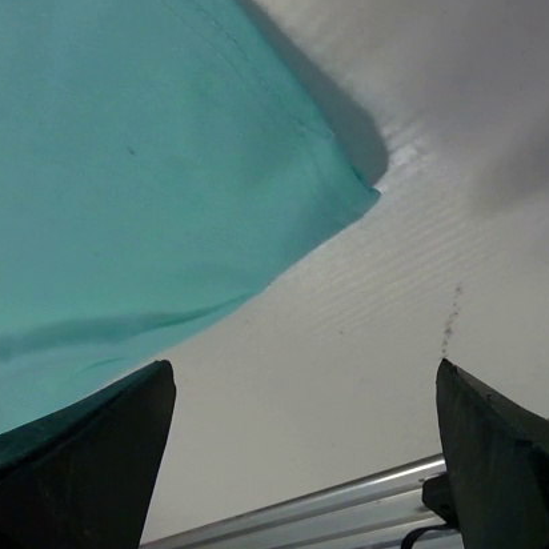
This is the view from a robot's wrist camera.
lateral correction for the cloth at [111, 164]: Left
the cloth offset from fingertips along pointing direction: 8.2 cm
